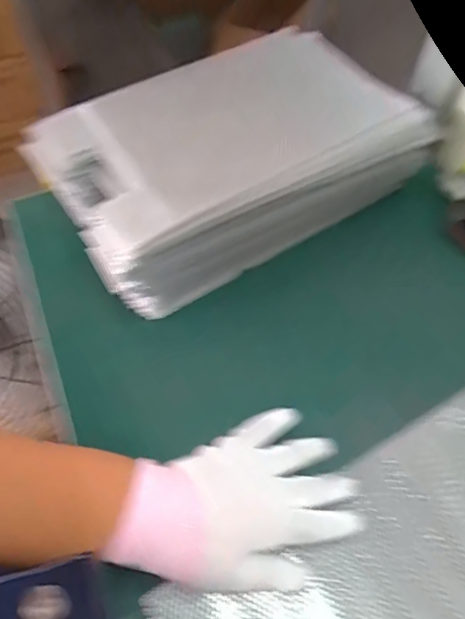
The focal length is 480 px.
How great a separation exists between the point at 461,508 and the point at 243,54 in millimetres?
529

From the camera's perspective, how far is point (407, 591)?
33.0 centimetres

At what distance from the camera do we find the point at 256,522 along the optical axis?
323 mm

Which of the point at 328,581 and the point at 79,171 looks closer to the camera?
the point at 328,581

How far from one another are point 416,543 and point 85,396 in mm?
594

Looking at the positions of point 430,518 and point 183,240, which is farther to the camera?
point 183,240

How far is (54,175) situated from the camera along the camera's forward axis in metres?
0.481

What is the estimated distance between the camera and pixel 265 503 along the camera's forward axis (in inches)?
13.09

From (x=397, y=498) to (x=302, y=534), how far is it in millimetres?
83

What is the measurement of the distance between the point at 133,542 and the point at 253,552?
0.267 ft

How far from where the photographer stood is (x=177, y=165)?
1.531 ft

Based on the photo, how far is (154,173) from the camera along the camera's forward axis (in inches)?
18.05

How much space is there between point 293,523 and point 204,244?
239mm

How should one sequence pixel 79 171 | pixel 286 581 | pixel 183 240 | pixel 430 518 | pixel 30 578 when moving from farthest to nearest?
pixel 79 171 > pixel 183 240 > pixel 430 518 > pixel 286 581 > pixel 30 578

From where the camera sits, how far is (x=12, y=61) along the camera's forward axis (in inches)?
55.95

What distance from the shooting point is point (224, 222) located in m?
0.428

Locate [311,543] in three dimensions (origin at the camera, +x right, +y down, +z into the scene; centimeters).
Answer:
(5.5, 16.4, 33.5)

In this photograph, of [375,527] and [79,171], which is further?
[79,171]

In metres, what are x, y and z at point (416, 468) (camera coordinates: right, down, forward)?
(0.144, 0.124, 0.373)

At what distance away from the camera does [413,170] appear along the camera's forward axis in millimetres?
539

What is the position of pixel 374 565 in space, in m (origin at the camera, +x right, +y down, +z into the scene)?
(0.100, 0.181, 0.337)

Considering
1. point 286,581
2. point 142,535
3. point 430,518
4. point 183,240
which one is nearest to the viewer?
point 142,535

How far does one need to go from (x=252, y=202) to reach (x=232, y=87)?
212 mm
